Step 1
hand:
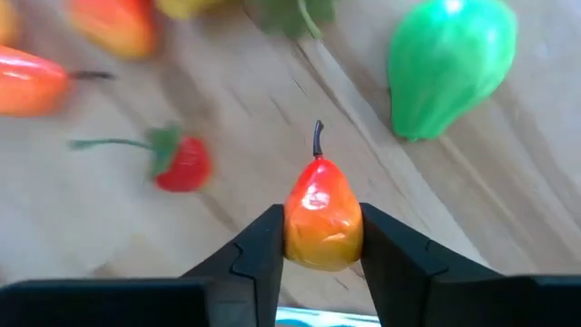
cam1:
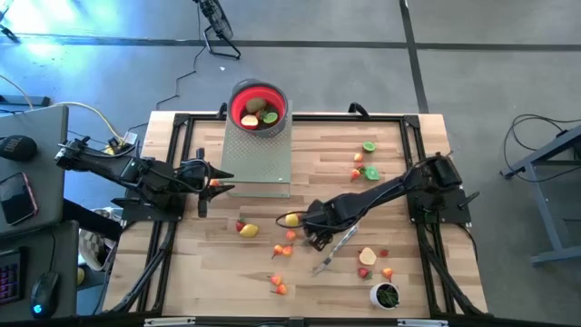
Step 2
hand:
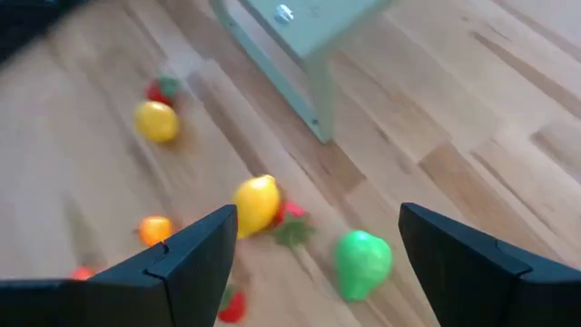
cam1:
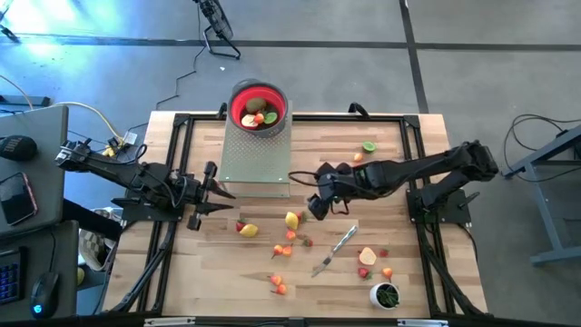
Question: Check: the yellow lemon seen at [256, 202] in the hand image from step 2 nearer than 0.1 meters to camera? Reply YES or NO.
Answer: NO

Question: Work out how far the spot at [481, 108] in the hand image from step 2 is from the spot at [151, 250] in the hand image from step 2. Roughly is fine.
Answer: Best guess: 0.31 meters.

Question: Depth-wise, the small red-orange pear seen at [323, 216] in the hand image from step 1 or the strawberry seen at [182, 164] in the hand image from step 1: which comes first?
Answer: the small red-orange pear

